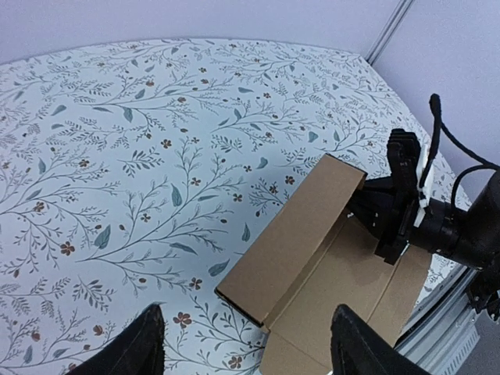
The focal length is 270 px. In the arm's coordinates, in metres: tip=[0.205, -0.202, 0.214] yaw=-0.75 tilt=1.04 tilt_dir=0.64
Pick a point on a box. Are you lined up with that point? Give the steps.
Box: pixel (298, 269)
Going straight down, the gripper lands at: (193, 330)
Offset right in the picture ≈ 0.071 m
Offset up in the picture ≈ 0.050 m
Picture right, in the arm's axes = (cos(yaw), sin(yaw)) = (cos(-0.75), sin(-0.75)) = (0.732, -0.682)
Picture up, in the arm's axes = (-sin(yaw), cos(yaw)) = (0.682, 0.732)
Move = offset right × picture right + offset up × picture up = 0.071 × (0.732, -0.682) + 0.050 × (0.682, 0.732) = (0.086, -0.012) m
New position = tip + move = (0.205, -0.202) + (0.086, -0.012) = (0.291, -0.214) m
Length of the move = √(0.086² + (-0.012)²) = 0.087 m
Lined up (within 0.02 m)? 0.087 ≥ 0.02, so no
